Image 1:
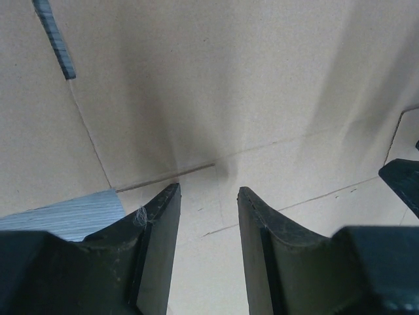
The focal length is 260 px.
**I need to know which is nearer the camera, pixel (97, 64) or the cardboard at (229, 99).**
pixel (97, 64)

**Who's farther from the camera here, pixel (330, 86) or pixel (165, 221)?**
pixel (330, 86)

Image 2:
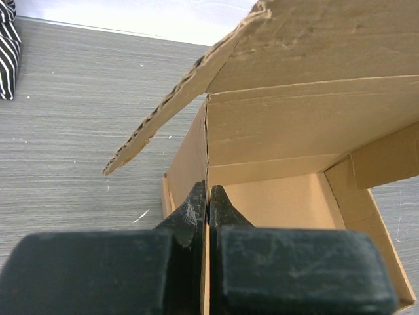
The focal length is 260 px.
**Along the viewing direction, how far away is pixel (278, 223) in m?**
0.346

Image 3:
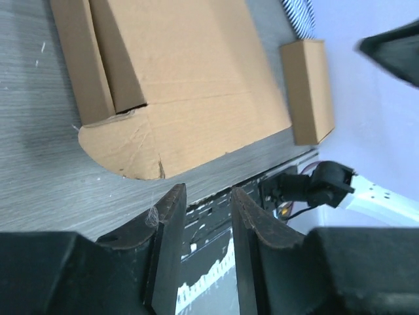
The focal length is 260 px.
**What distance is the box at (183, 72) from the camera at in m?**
0.236

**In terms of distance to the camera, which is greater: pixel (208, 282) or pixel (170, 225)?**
pixel (208, 282)

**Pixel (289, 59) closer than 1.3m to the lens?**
yes

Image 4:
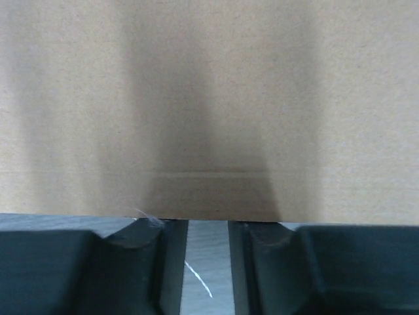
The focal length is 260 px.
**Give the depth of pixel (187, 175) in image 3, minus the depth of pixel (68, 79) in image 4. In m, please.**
0.273

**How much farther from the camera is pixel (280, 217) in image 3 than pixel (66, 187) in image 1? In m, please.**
0.468

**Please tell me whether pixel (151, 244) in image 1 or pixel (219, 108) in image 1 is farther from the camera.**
pixel (219, 108) in image 1

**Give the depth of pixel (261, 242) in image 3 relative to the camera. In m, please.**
0.066

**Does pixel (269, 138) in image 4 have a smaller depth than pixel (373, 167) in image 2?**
yes

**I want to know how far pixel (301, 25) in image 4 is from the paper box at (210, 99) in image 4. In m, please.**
0.042

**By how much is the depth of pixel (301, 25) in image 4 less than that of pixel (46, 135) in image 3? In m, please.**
0.144

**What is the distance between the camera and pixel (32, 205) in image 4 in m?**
0.113

